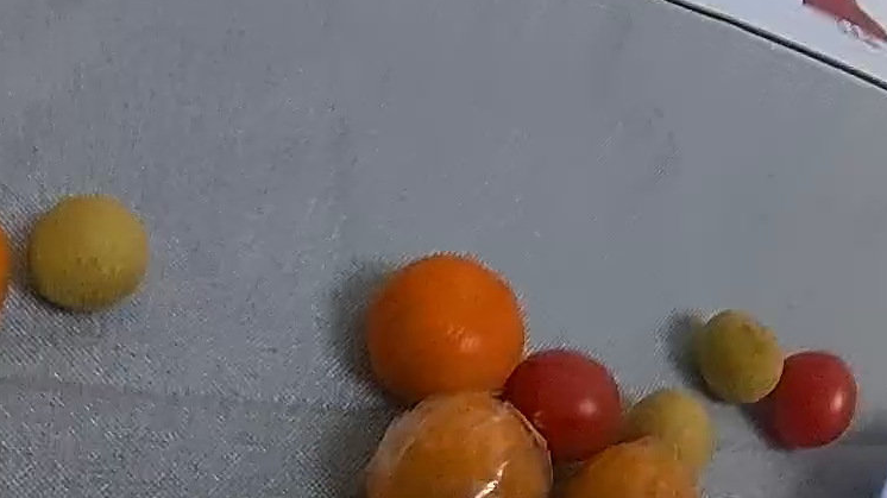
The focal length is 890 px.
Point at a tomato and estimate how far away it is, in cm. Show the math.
Location: (561, 389)
Opposite edges: (532, 354), (606, 446)
Size in pixels = √((606 − 532)² + (446 − 354)²) = 118 px
Actual size ≈ 3.0 cm
Depth = focal length × actual size ÷ size in pixels = 890 × 3.0 ÷ 118 = 22.6 cm
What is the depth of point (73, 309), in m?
0.20
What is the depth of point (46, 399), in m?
0.19
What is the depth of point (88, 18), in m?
0.25
